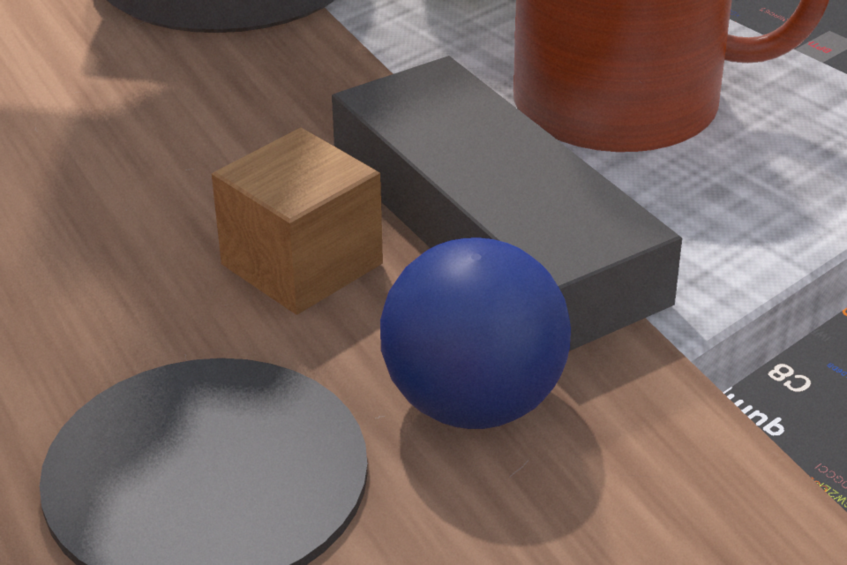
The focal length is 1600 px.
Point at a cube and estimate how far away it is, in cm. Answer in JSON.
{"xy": [298, 219], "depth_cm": 50.6}
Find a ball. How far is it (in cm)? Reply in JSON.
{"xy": [475, 333], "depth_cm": 44.8}
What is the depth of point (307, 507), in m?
0.455
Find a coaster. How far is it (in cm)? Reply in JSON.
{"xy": [205, 469], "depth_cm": 46.7}
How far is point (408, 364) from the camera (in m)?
0.458
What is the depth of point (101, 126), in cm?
62.0
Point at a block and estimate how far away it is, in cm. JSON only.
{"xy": [508, 191], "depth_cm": 53.3}
